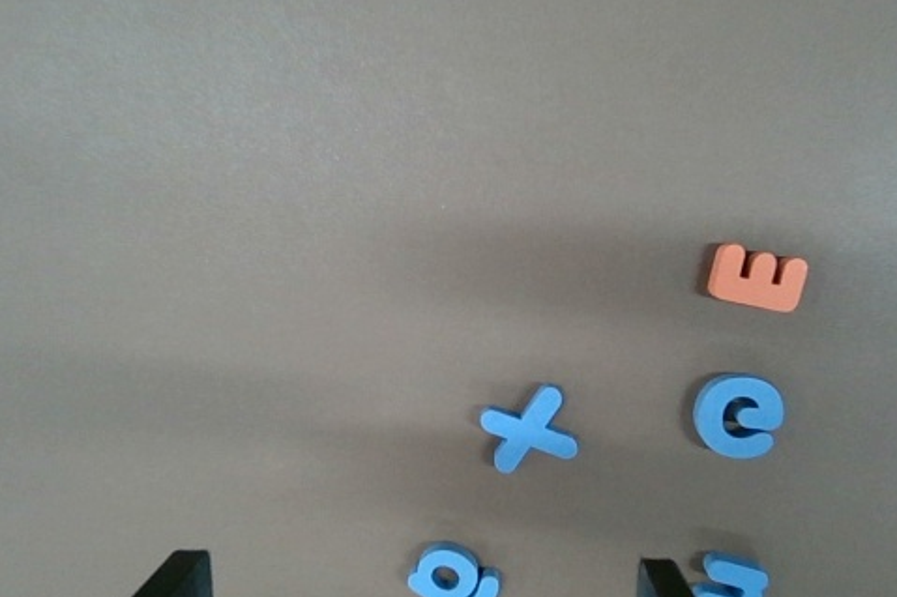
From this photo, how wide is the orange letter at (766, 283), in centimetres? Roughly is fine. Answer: 2
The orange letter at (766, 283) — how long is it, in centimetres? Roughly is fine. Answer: 3
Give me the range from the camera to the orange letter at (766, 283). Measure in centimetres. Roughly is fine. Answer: 26
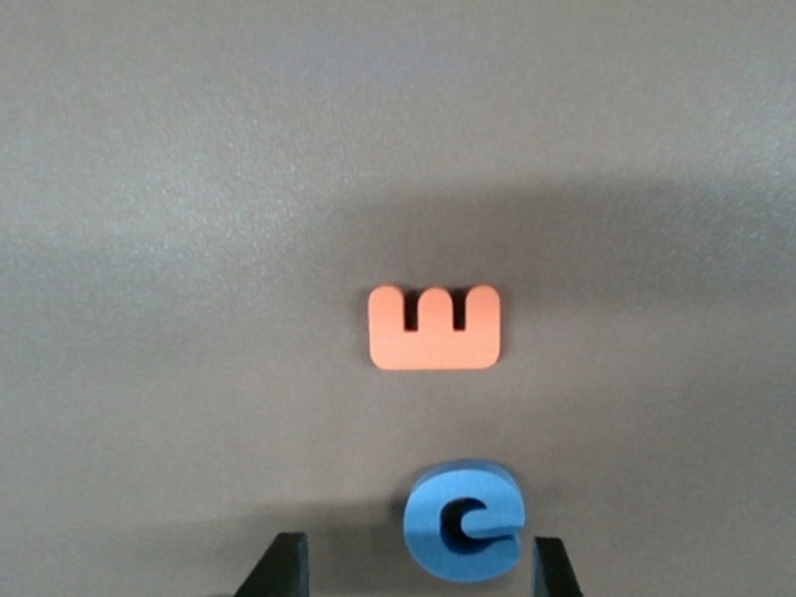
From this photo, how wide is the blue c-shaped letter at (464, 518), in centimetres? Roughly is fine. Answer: 3
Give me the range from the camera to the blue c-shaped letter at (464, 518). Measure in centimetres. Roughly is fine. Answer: 16
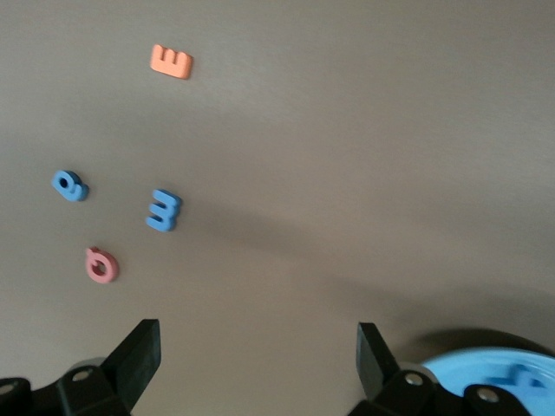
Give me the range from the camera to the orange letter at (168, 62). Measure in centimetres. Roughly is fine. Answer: 28
